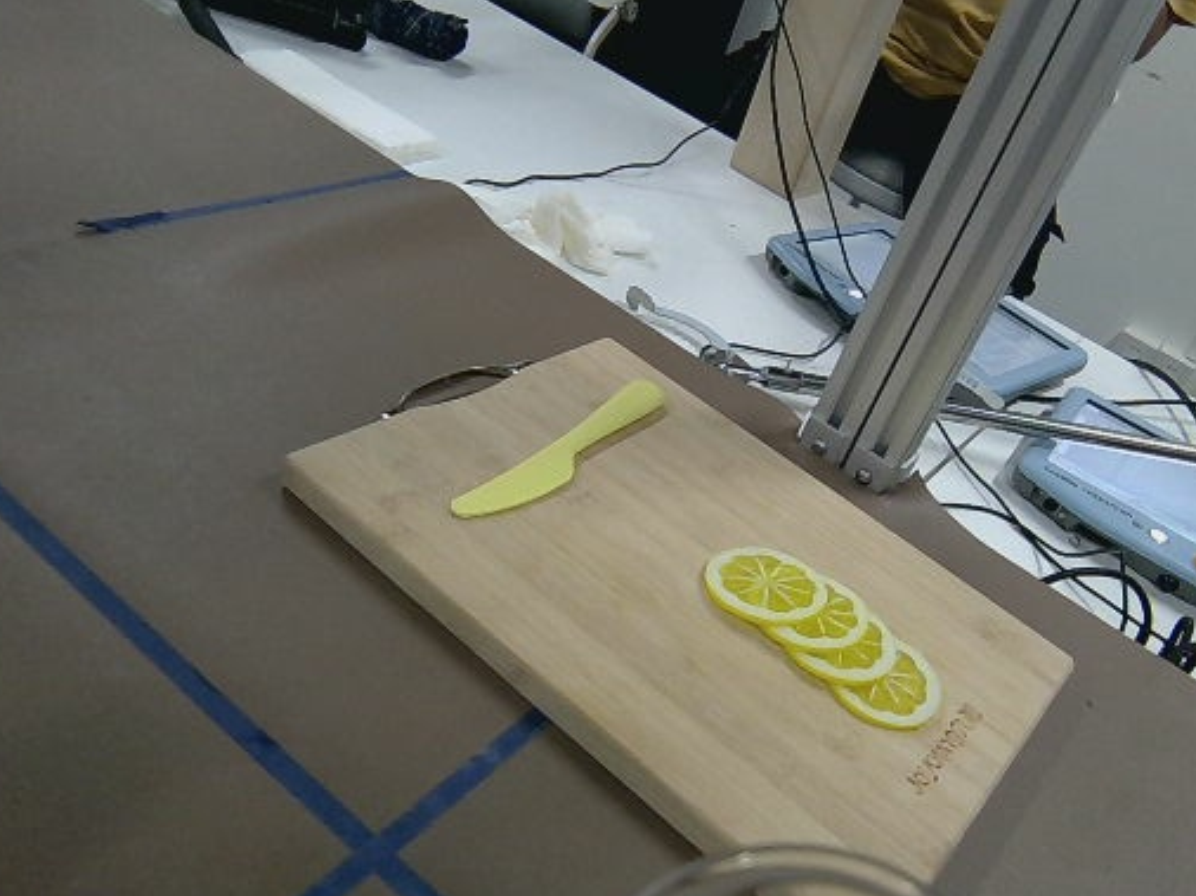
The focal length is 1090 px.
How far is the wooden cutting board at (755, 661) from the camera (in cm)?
51.1
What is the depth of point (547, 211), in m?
0.995
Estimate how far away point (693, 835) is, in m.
0.421
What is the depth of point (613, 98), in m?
1.399
